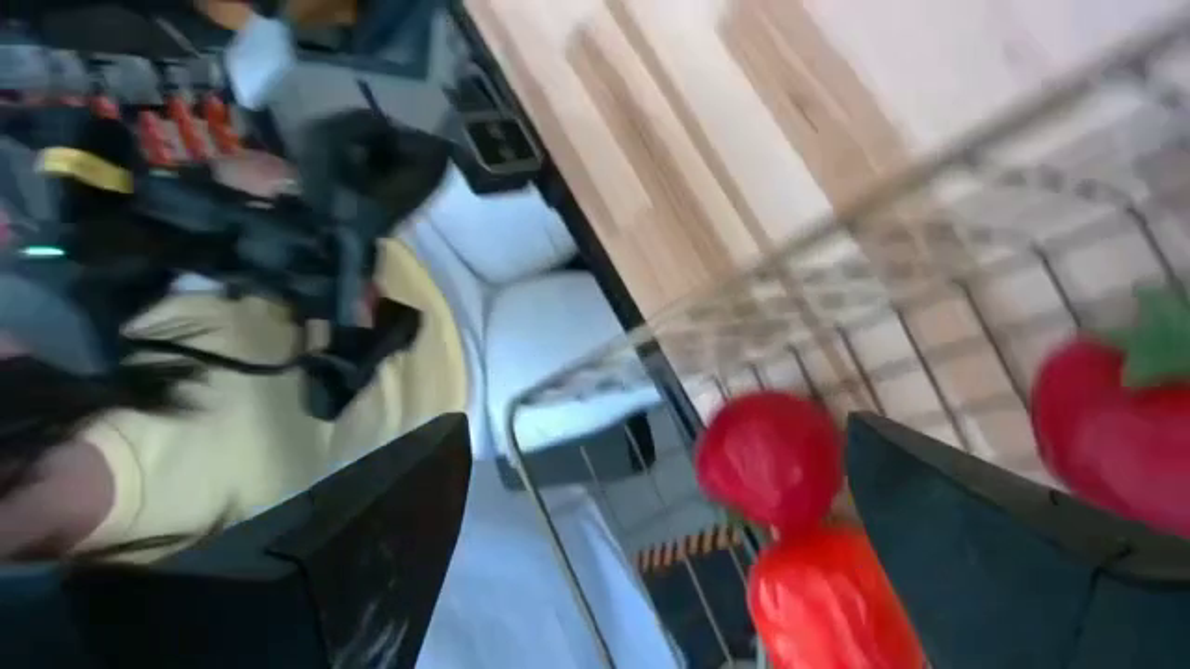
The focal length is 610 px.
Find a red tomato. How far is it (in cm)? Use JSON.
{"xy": [770, 452], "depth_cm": 26.1}
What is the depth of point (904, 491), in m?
0.088
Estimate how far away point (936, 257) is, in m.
0.241
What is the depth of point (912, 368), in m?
0.259
